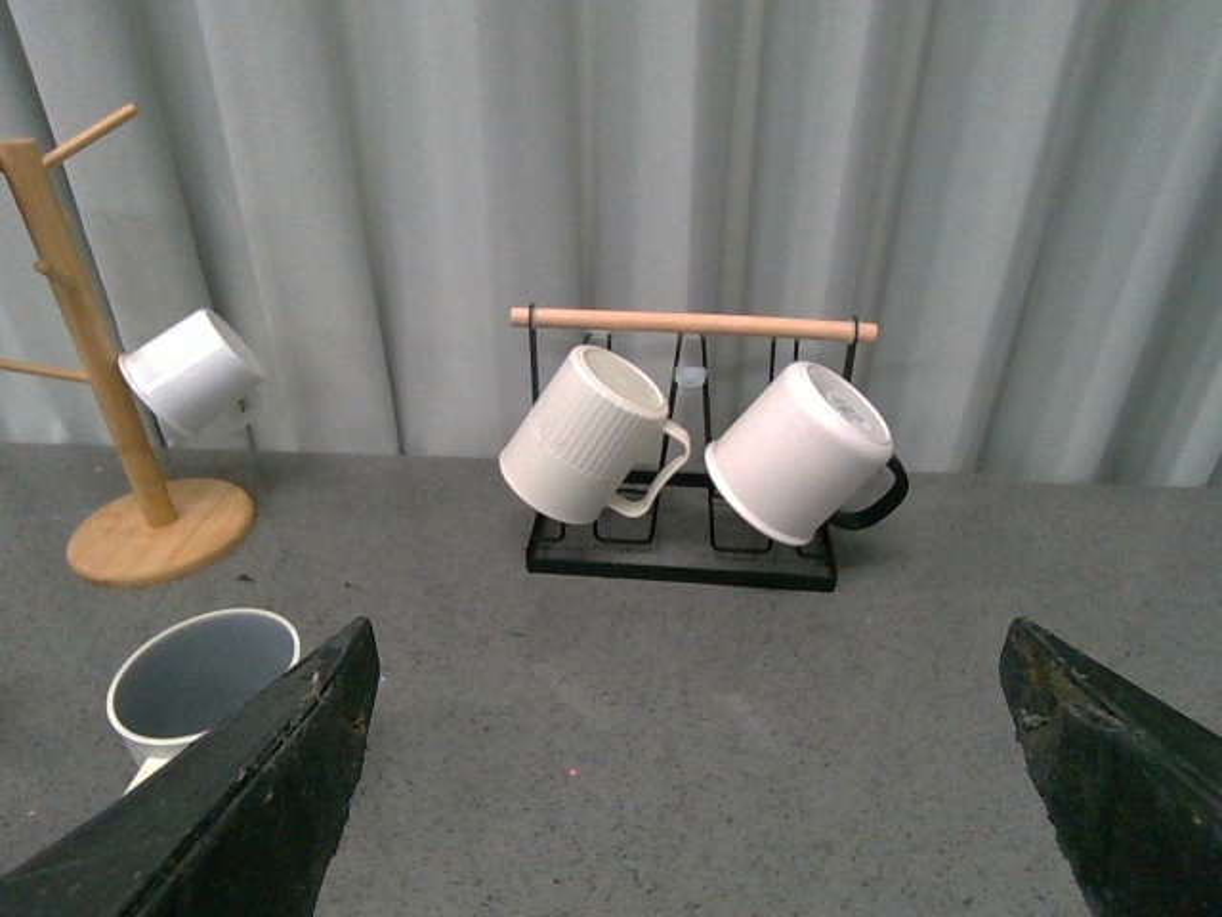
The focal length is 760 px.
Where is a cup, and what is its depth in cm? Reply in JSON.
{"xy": [596, 419], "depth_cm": 47.5}
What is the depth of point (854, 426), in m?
0.455
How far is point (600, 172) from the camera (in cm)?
60.2
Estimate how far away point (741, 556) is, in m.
0.572
